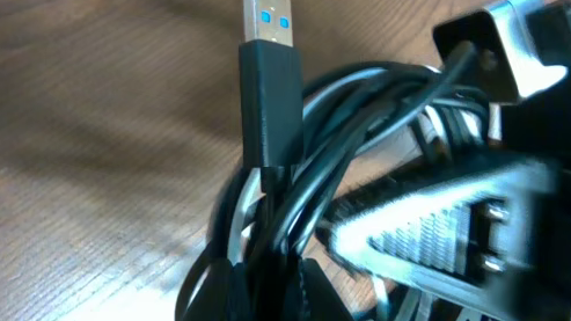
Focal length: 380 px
| the spot at pixel 316,253 camera range | 0.32 m |
| farther target (the spot at pixel 162,241, the spot at pixel 404,148) | the spot at pixel 404,148 |
| depth separation the spot at pixel 496,170 to the spot at pixel 386,13 | 0.26 m |
| Euclidean the spot at pixel 404,148–the spot at pixel 386,13 | 0.14 m |
| sensor-to-spot at pixel 282,94 distance | 0.10 m |
| the spot at pixel 499,220 z distance from camera | 0.14 m |
